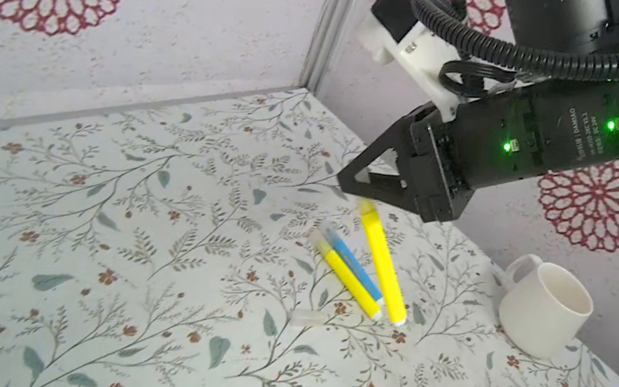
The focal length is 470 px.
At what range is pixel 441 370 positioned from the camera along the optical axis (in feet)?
1.673

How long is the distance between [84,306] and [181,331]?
84 millimetres

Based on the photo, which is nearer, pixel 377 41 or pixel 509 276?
pixel 377 41

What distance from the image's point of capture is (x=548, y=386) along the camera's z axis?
547 mm

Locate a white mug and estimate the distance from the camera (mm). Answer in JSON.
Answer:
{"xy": [542, 308], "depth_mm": 560}

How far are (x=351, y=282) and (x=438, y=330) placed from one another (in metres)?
0.122

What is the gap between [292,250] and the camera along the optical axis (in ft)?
1.873

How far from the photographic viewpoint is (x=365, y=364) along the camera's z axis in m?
0.485

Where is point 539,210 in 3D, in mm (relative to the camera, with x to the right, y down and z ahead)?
(373, 27, 717)

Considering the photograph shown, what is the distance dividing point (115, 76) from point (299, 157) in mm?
264

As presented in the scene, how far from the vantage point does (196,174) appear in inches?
24.18

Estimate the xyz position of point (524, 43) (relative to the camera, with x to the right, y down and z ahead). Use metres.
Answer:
(0.127, -0.083, 0.262)

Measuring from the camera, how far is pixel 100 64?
2.129ft

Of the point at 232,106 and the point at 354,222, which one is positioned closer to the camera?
the point at 354,222

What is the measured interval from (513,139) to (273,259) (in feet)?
1.092

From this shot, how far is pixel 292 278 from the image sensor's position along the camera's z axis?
539 millimetres

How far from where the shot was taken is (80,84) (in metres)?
0.649

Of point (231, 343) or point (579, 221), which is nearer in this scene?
point (231, 343)

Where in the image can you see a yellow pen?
[383,264]
